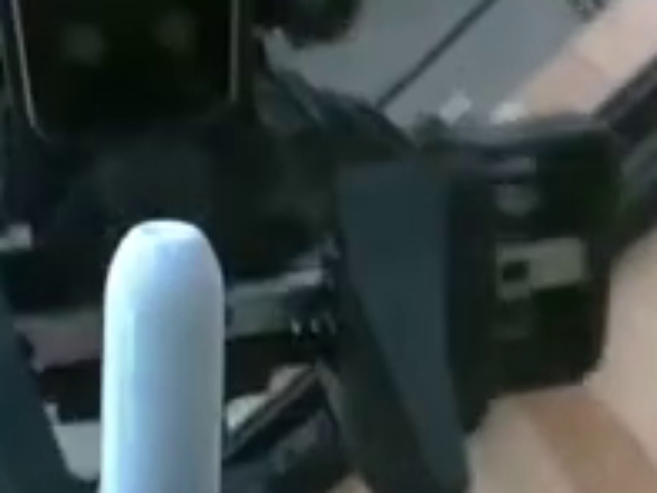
What depth does the camera see the spot at pixel (202, 350) at? (Unit: millimetres) Return JSON.
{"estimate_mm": 93}
Estimate the camera's range to the spot at pixel (655, 162). (Unit: millimetres) Return JSON.
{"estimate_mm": 513}
The spot at pixel (175, 326) nearer to the lens than the spot at pixel (481, 212)? Return JSON.
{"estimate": true}
what depth is the spot at pixel (501, 249) at
(Unit: millimetres) Return JSON.
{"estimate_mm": 235}
I want to know how far the spot at pixel (363, 259) is from the camera. (Unit: millimetres) Return JSON.
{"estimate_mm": 196}
What's the length of the vector from the spot at pixel (175, 326) to the spot at pixel (481, 212)? (Unit: millimetres) Return JSON.
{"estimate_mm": 127}
